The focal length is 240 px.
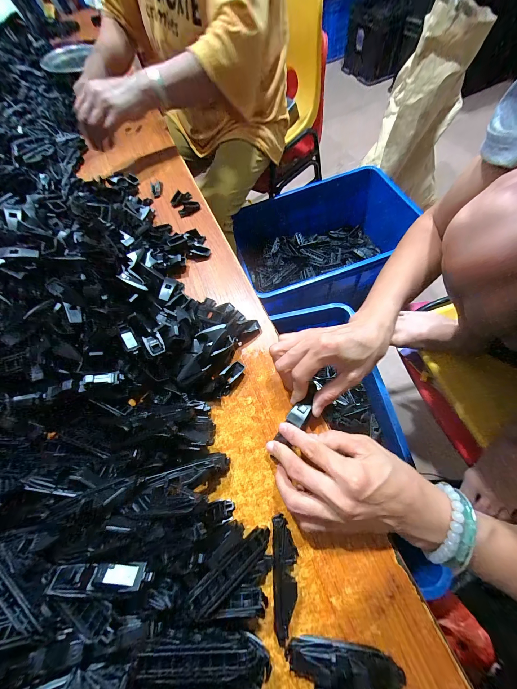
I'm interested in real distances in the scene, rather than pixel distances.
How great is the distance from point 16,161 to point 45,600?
762mm

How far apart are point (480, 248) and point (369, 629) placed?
315 millimetres

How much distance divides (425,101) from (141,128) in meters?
0.829

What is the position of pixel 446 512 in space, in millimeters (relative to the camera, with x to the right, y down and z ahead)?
(152, 136, 194)

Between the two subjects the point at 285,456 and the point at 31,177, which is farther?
the point at 31,177

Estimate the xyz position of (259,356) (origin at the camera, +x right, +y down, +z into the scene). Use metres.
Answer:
(0.002, 0.015, 0.303)

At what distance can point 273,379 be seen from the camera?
0.287 meters

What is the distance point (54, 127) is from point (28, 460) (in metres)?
0.811

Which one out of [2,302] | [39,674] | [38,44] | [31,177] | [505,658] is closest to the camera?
[39,674]

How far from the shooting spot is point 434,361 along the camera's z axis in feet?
1.526

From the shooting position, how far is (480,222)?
0.191 meters

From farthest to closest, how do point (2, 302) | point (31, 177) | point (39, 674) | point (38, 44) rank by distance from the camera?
point (38, 44) > point (31, 177) > point (2, 302) > point (39, 674)

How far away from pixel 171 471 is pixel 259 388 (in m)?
0.123

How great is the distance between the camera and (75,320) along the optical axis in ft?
0.949

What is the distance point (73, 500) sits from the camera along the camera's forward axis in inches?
7.93

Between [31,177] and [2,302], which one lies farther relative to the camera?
[31,177]

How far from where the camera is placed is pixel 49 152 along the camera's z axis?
519mm

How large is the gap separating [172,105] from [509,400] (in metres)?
0.840

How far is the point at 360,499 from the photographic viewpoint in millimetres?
182

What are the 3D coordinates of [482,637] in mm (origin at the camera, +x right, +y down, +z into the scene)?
(383, 500, 410)

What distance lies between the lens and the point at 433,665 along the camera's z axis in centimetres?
17.7

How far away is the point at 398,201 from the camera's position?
992mm

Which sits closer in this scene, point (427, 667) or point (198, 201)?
point (427, 667)
